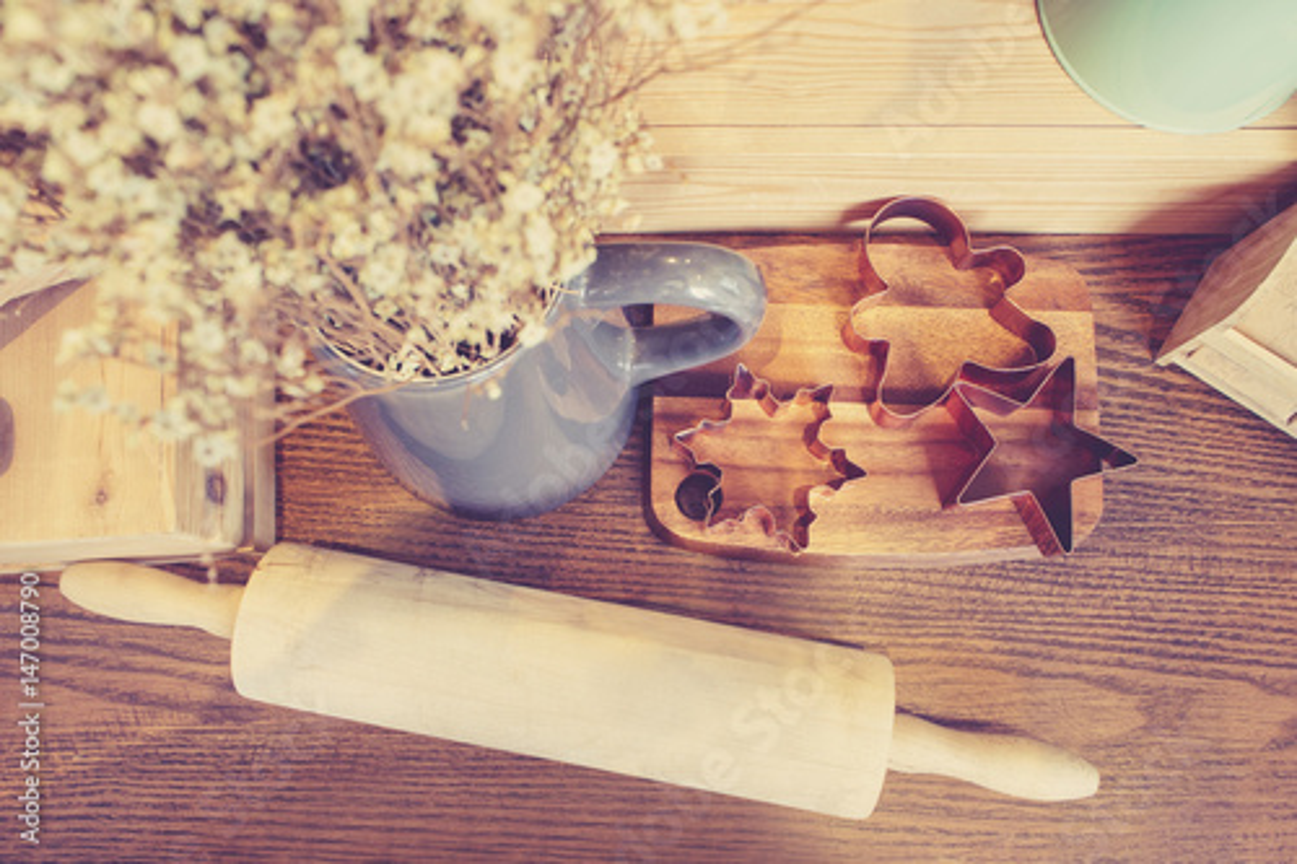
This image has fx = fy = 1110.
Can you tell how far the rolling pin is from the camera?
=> About 413 mm from the camera.
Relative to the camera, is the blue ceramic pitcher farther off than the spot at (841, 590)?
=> nope
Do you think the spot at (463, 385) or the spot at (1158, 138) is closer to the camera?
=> The spot at (463, 385), I think.
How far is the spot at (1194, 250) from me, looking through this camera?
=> It's 480 mm away.
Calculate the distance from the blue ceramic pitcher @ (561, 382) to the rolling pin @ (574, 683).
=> Best guess: 119 mm.
